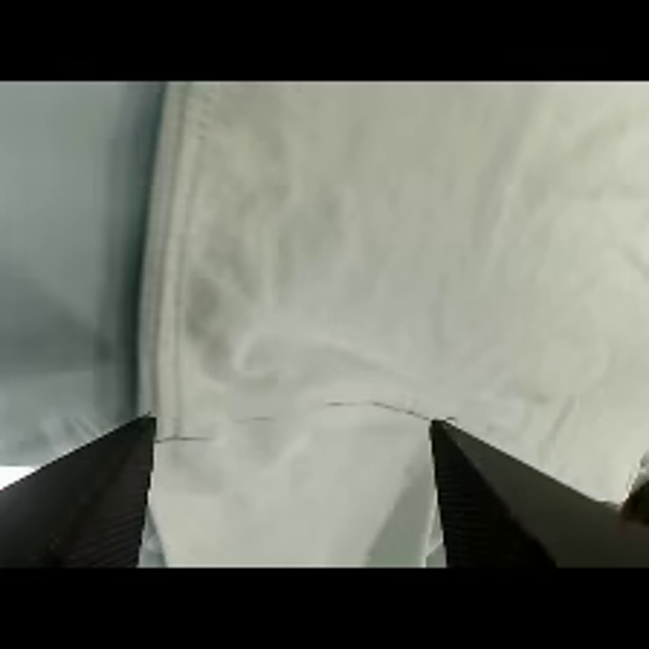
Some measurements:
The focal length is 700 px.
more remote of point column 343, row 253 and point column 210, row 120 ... point column 343, row 253
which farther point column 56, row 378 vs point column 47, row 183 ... point column 56, row 378
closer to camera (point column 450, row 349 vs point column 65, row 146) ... point column 65, row 146
